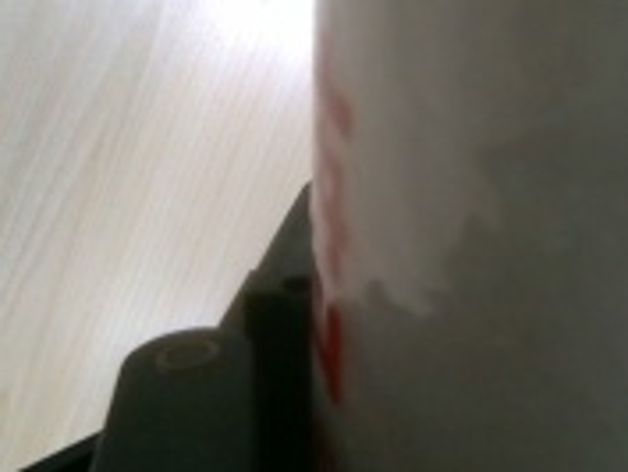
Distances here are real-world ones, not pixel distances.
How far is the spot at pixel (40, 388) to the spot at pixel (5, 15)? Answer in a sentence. The 3D distance between the spot at pixel (40, 388) and the spot at pixel (5, 15) comes to 160 mm.
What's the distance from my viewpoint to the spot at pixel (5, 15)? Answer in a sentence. Judging by eye, the spot at pixel (5, 15) is 227 mm from the camera.
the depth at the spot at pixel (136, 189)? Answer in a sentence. Judging by eye, the spot at pixel (136, 189) is 326 mm from the camera.
